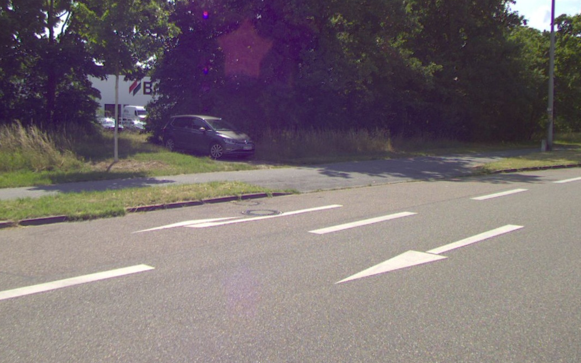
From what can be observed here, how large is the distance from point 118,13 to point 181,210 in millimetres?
7902

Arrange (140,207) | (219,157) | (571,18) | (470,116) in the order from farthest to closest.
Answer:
1. (571,18)
2. (470,116)
3. (219,157)
4. (140,207)

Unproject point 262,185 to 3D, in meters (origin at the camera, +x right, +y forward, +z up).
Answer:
(-0.73, 13.84, -0.08)

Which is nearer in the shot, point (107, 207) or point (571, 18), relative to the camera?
point (107, 207)

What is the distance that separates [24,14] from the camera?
21570mm

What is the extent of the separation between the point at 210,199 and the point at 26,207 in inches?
149

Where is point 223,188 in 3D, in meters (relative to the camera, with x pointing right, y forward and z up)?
(-1.53, 12.14, -0.17)

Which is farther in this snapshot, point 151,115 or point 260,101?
point 151,115

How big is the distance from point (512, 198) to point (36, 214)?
9903 mm

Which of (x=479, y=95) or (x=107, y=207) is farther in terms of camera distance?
(x=479, y=95)

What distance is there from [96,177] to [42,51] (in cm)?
1105

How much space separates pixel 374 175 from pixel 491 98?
23.6 m

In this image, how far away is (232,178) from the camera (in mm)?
14555

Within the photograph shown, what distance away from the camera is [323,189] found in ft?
45.9

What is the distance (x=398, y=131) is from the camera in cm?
3635

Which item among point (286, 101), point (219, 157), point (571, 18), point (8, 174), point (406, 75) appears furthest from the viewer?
point (571, 18)

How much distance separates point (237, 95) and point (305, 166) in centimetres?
930

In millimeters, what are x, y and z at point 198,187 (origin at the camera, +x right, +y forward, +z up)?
(-2092, 12056, -132)

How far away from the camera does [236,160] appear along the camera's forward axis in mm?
19718

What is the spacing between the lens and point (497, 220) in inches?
391

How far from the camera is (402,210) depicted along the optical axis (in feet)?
35.0

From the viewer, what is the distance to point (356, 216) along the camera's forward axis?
9695 millimetres

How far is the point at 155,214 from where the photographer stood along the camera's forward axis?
9.46 metres
